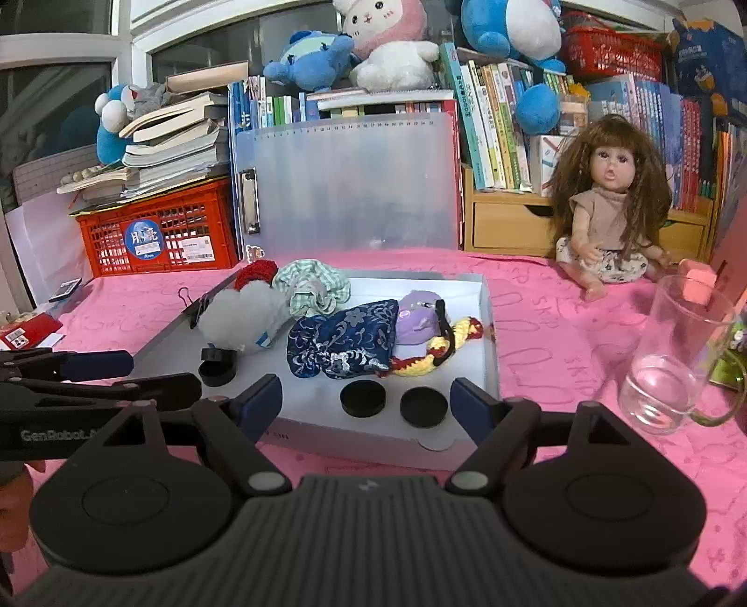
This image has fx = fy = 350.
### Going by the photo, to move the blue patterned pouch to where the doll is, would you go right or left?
right

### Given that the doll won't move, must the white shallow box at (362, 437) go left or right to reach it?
right

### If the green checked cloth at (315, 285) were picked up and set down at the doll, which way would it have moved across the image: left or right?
right

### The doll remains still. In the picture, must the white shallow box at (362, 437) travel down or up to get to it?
up

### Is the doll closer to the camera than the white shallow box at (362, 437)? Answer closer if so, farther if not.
farther

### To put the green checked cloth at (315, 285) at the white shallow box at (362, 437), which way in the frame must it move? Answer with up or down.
down

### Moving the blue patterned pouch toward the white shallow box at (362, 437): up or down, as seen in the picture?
down

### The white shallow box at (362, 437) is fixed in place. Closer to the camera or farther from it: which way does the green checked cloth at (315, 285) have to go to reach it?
closer

